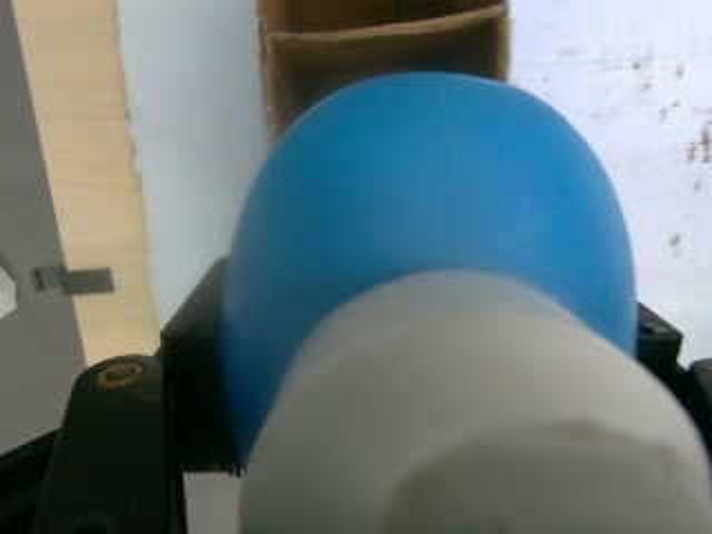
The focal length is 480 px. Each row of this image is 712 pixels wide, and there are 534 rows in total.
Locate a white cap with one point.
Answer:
(475,423)

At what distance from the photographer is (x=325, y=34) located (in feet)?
0.631

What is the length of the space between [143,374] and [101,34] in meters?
0.366

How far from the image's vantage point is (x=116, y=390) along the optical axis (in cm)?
7.9

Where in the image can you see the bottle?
(426, 210)

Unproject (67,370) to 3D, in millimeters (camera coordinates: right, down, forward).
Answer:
(-715, 257, 1173)

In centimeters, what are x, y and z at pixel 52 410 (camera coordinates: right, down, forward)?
(-77.5, 36.7, 120.3)

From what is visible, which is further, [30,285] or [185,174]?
[30,285]

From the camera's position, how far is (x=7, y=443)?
1.228 m

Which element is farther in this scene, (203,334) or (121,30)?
(121,30)

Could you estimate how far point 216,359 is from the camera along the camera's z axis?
9.1 centimetres

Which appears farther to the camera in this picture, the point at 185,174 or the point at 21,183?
the point at 21,183

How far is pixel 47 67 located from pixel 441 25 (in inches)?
12.84

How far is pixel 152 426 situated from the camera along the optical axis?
72 millimetres

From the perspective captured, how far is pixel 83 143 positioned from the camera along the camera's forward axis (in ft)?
1.234

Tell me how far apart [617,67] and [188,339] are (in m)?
0.372

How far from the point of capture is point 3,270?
3.627ft

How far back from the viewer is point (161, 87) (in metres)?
0.356
